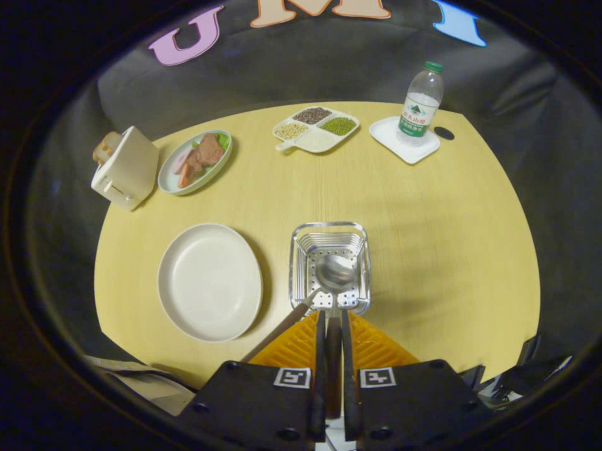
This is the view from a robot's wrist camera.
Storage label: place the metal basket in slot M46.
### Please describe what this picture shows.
A gripper holds a utensil over a metal basket on a light wooden table, which also holds a toaster, plates, a dish of food, a divided tray and a bottle.

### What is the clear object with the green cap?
A plastic bottle

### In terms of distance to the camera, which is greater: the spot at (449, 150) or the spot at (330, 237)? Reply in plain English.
Of the pair the spot at (449, 150) and the spot at (330, 237), the one farther out is the spot at (449, 150).

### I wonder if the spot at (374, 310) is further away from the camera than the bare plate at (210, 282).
No.

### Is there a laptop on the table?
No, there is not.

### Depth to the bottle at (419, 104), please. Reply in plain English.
The bottle at (419, 104) sits 24.6 centimetres from the camera.

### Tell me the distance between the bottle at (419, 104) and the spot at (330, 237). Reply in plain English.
The Euclidean distance from the bottle at (419, 104) to the spot at (330, 237) measures 30.2 centimetres.

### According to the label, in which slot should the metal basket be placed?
Slot M46

